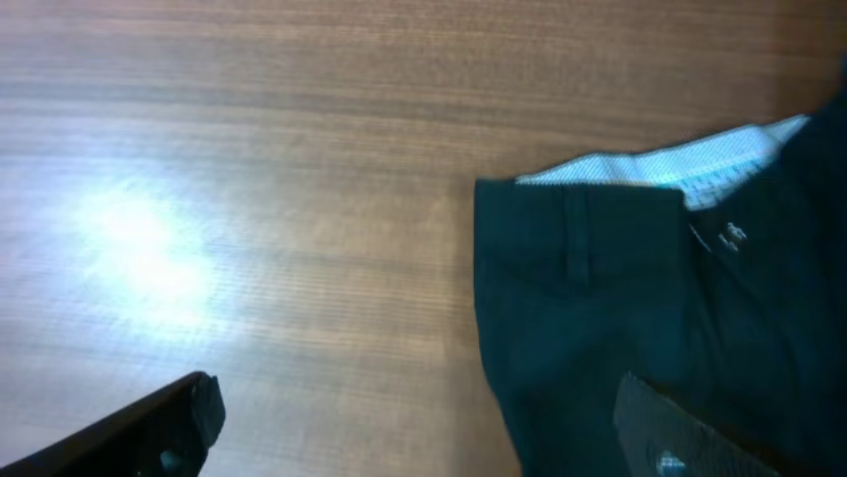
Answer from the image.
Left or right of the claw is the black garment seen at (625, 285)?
To center on the black garment seen at (625, 285), the arm must translate right.

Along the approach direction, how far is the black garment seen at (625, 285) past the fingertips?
The approach-axis offset between the TCP and the black garment seen at (625, 285) is 4.1in.

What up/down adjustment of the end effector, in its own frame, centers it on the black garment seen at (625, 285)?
For the arm to point straight at the black garment seen at (625, 285), its up/down shift in the gripper's frame is 1.4in down.

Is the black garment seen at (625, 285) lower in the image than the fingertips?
No.

